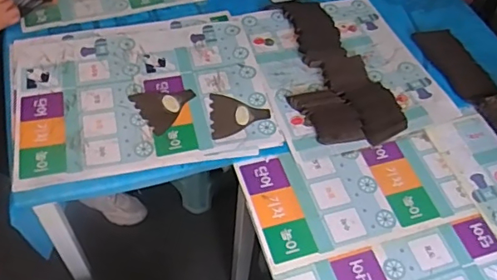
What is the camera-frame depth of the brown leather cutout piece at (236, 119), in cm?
104.8
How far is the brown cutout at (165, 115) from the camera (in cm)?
104.7
